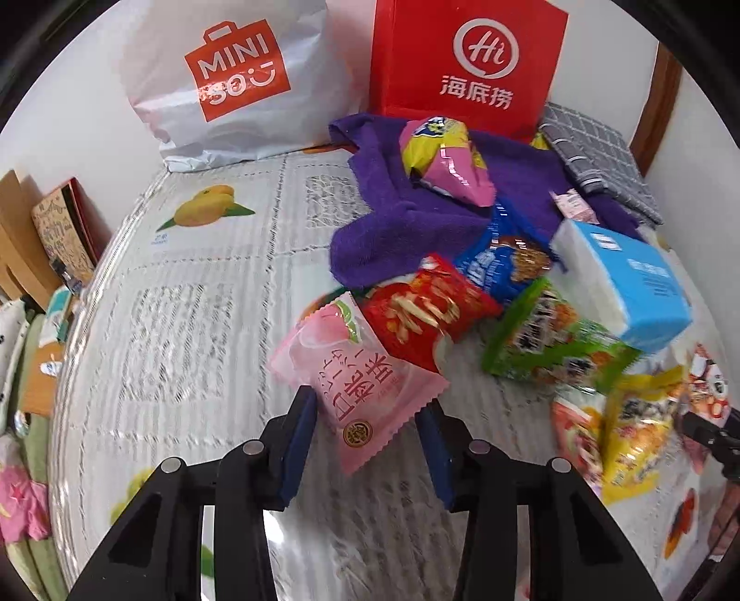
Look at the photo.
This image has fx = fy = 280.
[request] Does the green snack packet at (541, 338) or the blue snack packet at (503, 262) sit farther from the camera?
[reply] My answer is the blue snack packet.
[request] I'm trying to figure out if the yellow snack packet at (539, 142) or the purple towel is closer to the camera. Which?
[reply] Pretty sure it's the purple towel.
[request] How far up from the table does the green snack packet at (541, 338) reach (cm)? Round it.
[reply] It's 6 centimeters tall.
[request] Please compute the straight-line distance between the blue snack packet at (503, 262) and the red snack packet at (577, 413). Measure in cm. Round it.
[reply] About 10 centimeters, straight-line.
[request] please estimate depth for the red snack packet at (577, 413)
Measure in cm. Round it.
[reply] Maybe 13 centimeters.
